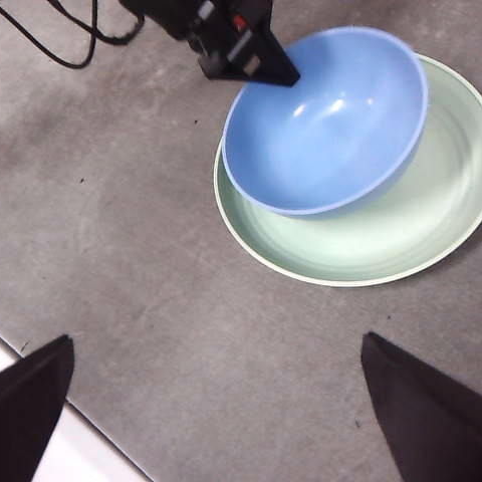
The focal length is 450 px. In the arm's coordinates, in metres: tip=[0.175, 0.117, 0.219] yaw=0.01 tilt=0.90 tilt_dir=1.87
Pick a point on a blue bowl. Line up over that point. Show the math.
Blue bowl: pixel (313, 145)
Where the gripper would land: (321, 423)
Offset right in the image ~ 0.017 m
Offset up in the image ~ 0.198 m
Image right, in the arm's axes = (cos(yaw), sin(yaw)) = (cos(0.01), sin(0.01)) = (1.000, 0.010)
Image up, in the arm's axes = (-sin(yaw), cos(yaw)) = (-0.010, 1.000)
Move = offset right * image right + offset up * image up = 0.017 * (1.000, 0.010) + 0.198 * (-0.010, 1.000) = (0.015, 0.198) m
New position = tip + move = (0.175, 0.117) + (0.015, 0.198) = (0.190, 0.315) m
Length of the move = sqrt(0.015**2 + 0.198**2) = 0.199 m
Lined up before moving (within 0.02 m)? 0.199 >= 0.02, so no
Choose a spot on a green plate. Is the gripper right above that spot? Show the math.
Green plate: pixel (385, 241)
Where the gripper would land: (321, 423)
Offset right in the image ~ 0.056 m
Offset up in the image ~ 0.116 m
Image right, in the arm's axes = (cos(yaw), sin(yaw)) = (cos(0.01), sin(0.01)) = (1.000, 0.010)
Image up, in the arm's axes = (-sin(yaw), cos(yaw)) = (-0.010, 1.000)
Move = offset right * image right + offset up * image up = 0.056 * (1.000, 0.010) + 0.116 * (-0.010, 1.000) = (0.055, 0.117) m
New position = tip + move = (0.175, 0.117) + (0.055, 0.117) = (0.230, 0.234) m
Length of the move = sqrt(0.055**2 + 0.117**2) = 0.129 m
Lined up (within 0.02 m)? 0.129 >= 0.02, so no
